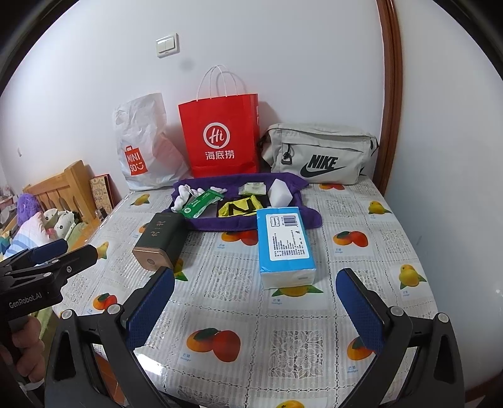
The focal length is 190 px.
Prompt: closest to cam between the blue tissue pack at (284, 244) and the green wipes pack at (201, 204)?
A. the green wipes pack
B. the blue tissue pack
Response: B

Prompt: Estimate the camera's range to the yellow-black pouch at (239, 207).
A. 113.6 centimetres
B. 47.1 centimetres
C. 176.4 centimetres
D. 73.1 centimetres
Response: B

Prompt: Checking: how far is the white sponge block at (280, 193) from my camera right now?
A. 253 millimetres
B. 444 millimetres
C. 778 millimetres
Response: B

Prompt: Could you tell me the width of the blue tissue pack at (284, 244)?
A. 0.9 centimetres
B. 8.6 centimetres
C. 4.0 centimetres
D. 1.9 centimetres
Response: B

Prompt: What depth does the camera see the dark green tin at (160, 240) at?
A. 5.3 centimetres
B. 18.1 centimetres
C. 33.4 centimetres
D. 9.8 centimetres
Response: C

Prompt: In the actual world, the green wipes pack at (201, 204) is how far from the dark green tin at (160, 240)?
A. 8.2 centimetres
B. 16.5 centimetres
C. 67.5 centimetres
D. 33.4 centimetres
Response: B

